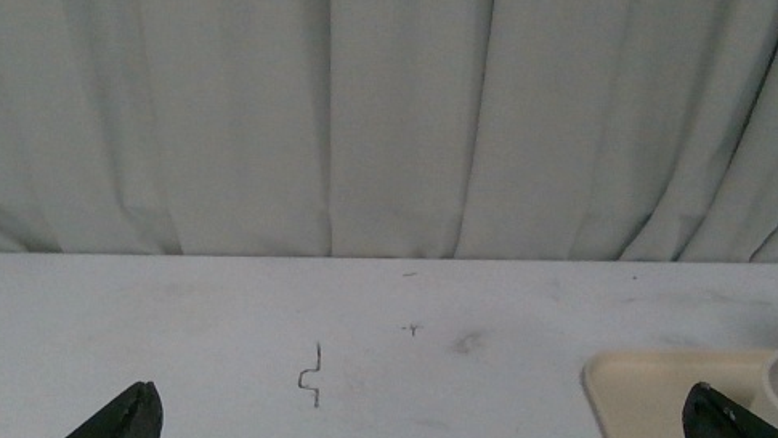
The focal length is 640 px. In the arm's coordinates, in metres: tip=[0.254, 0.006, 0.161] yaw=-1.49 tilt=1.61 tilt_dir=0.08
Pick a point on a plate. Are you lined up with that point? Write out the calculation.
Plate: pixel (640, 421)
Where the gripper would land if it went straight down: below the picture
Gap right in the picture ≈ 0.195 m
Gap up in the picture ≈ 0.252 m
Picture right, in the arm's axes = (cos(yaw), sin(yaw)) = (cos(-1.49), sin(-1.49)) = (0.081, -0.997)
Picture up, in the arm's axes = (-sin(yaw), cos(yaw)) = (0.997, 0.081)
Move = gap right · picture right + gap up · picture up = 0.195 · (0.081, -0.997) + 0.252 · (0.997, 0.081) = (0.267, -0.174) m
Goal = tip + move = (0.254, 0.006) + (0.267, -0.174) = (0.521, -0.168) m
Distance to move = √(0.267² + (-0.174)²) = 0.319 m
Lined up (within 0.02 m)? 0.319 ≥ 0.02, so no
